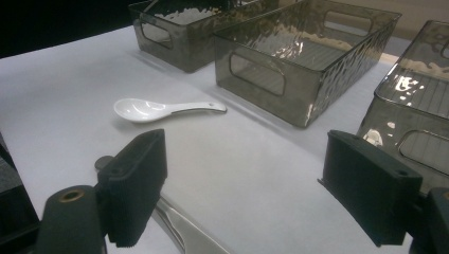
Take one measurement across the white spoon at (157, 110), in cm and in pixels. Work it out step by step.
Physical size ≈ 13.8 cm
Opposite edges: (114, 110), (227, 110)
Apparent size = 227 - 114 = 113 px
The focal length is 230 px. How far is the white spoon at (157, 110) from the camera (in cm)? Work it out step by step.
Depth = focal length * physical size / apparent size = 230 * 13.8 / 113 = 28.1 cm
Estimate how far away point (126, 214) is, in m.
0.07
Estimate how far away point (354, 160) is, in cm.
8.1
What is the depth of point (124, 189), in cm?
6.4
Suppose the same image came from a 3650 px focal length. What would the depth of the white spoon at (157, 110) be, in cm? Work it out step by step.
Depth = focal length * physical size / apparent size = 3650 * 13.8 / 113 = 445.8 cm
